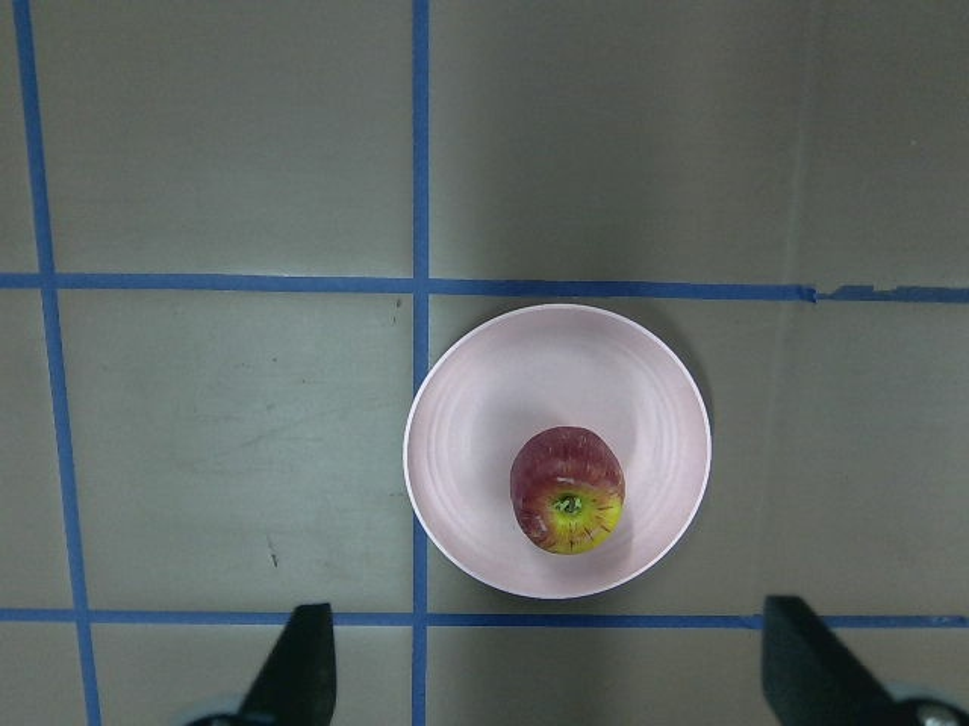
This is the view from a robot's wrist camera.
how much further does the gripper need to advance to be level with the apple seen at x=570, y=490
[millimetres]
248 mm
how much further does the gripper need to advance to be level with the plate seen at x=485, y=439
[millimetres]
314 mm
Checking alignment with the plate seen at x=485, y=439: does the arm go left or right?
left
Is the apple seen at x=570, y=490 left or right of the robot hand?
right
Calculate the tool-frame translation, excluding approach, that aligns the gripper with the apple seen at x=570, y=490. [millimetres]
35 mm to the right, 43 mm down
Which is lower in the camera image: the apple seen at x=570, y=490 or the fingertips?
the fingertips
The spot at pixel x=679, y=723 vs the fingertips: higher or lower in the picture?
lower
